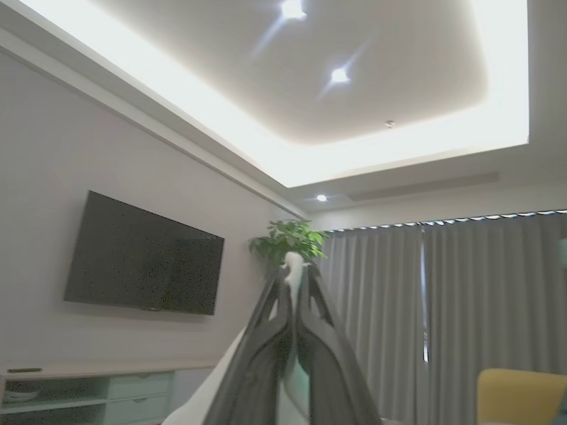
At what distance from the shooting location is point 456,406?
114.00 inches

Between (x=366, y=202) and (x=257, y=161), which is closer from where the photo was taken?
(x=257, y=161)

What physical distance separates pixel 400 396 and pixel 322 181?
7.695 ft

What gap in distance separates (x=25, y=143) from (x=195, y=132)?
1.23 meters

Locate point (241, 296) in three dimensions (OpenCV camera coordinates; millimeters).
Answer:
(-420, 842, 3314)

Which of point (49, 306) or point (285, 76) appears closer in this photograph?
point (49, 306)

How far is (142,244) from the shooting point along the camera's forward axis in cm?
251.3

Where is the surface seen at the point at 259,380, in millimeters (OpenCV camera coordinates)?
(-5, 34, 65)

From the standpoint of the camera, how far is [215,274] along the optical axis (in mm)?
2986

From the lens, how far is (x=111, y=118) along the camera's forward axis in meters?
2.57

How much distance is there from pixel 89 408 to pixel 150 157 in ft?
5.98

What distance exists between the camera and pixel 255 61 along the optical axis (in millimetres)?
2420

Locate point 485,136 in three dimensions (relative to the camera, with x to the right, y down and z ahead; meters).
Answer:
(1.638, -0.616, 2.760)

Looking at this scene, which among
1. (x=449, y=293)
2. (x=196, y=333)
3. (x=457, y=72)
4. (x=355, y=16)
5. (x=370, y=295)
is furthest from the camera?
(x=370, y=295)

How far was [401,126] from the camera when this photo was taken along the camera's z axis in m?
2.88

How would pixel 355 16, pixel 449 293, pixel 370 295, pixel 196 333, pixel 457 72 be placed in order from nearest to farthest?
pixel 355 16, pixel 457 72, pixel 196 333, pixel 449 293, pixel 370 295

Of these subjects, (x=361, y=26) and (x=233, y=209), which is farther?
(x=233, y=209)

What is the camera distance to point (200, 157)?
3.12 m

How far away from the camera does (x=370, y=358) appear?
3.45 metres

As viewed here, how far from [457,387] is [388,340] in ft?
2.48

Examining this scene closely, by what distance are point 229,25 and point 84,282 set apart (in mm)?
1846

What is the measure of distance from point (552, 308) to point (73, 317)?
375.7cm

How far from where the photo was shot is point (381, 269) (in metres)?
3.75
